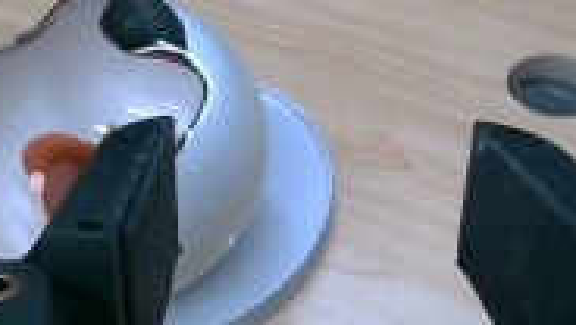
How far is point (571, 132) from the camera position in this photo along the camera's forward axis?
1.155 ft

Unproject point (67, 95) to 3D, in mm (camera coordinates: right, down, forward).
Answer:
(-105, -32, 319)

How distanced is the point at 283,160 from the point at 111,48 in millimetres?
99

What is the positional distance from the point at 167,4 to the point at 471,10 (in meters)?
0.231

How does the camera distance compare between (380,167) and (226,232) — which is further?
(380,167)

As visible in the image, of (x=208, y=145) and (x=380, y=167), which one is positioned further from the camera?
(x=380, y=167)

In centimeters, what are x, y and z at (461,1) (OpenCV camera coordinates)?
(10.9, -10.1, 42.9)

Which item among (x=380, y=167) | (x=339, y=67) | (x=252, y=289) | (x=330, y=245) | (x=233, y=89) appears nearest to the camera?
(x=233, y=89)

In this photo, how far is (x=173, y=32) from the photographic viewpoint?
0.246 metres

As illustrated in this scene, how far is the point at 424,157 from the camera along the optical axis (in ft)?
1.147

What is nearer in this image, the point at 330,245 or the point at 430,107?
the point at 330,245

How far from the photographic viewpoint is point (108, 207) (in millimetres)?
78

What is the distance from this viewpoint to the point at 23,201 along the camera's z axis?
300 mm

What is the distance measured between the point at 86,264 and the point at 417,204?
0.272 metres

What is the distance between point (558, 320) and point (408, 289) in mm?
227

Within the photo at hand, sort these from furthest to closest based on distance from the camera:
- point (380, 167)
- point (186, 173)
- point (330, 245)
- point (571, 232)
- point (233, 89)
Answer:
point (380, 167), point (330, 245), point (233, 89), point (186, 173), point (571, 232)

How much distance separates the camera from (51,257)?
7.2 cm

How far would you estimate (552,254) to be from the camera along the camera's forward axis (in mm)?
80

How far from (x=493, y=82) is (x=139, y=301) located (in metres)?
0.335

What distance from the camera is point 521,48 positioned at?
396 mm

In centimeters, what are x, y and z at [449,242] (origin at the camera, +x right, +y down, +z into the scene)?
(7.4, 3.7, 31.5)

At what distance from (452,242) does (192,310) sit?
4.79 inches

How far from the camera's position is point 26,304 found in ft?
0.213
